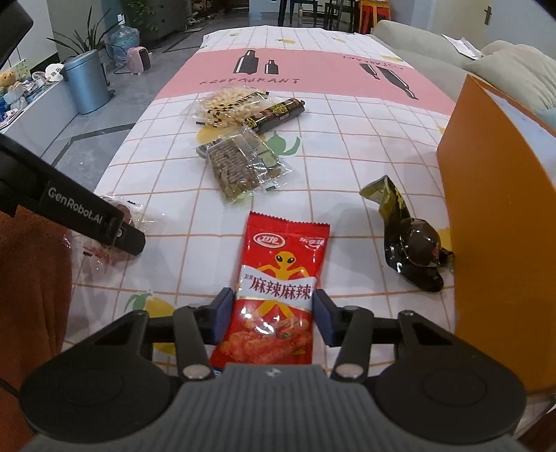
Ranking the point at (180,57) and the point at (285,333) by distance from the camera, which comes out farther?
point at (180,57)

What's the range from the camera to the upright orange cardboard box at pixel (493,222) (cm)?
13.0

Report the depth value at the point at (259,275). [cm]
16.5

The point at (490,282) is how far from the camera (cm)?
11.6

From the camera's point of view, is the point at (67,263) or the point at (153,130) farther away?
point at (153,130)

